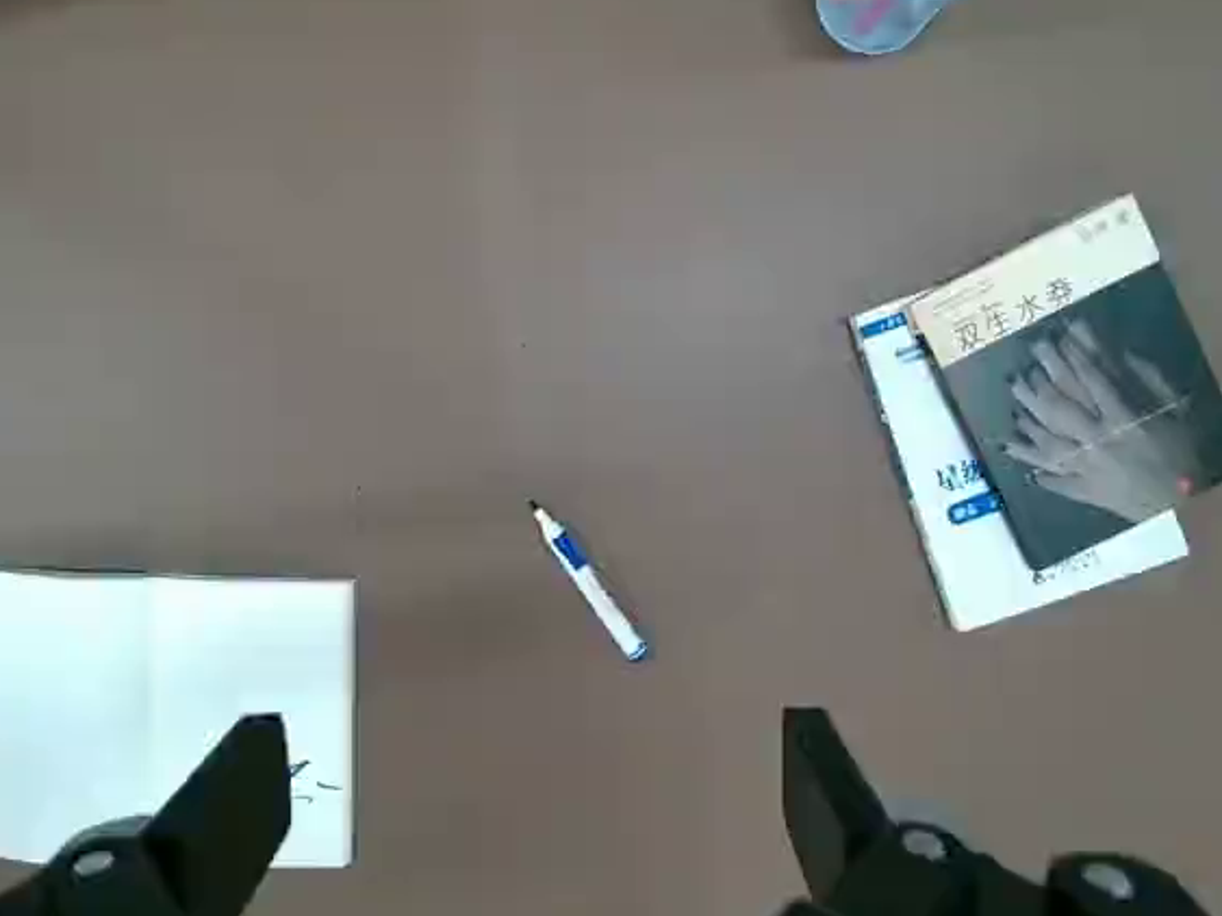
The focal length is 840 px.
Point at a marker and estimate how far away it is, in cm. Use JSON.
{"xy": [569, 556], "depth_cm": 59.6}
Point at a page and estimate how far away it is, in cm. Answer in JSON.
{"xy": [48, 645], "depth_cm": 59.9}
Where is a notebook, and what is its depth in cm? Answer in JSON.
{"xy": [100, 682], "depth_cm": 59.9}
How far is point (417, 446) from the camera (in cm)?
60.4
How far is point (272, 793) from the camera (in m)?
0.132
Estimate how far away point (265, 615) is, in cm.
59.8
